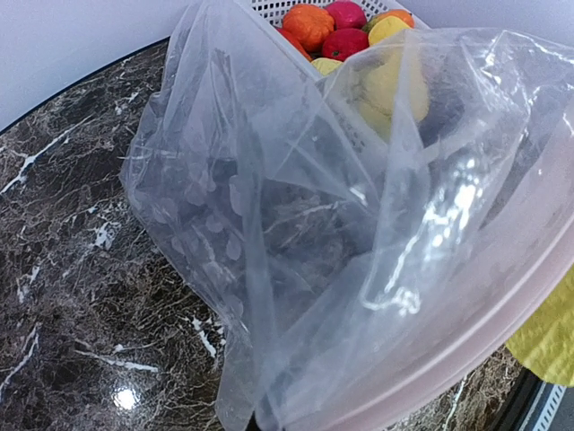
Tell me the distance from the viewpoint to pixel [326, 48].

37.4 cm

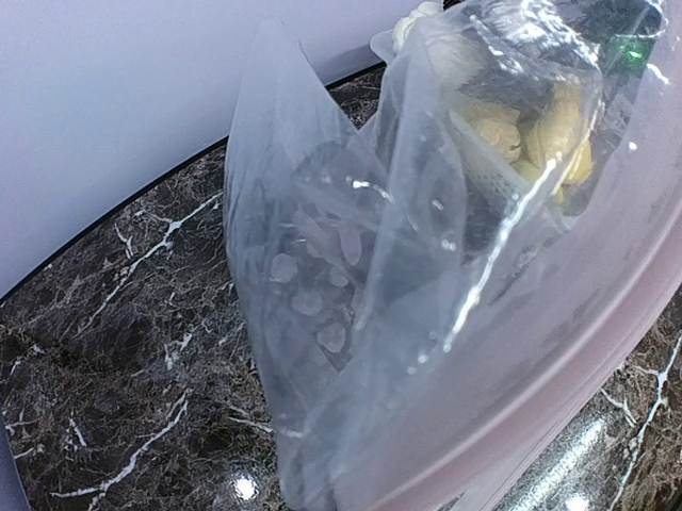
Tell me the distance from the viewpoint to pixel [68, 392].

32.7 cm

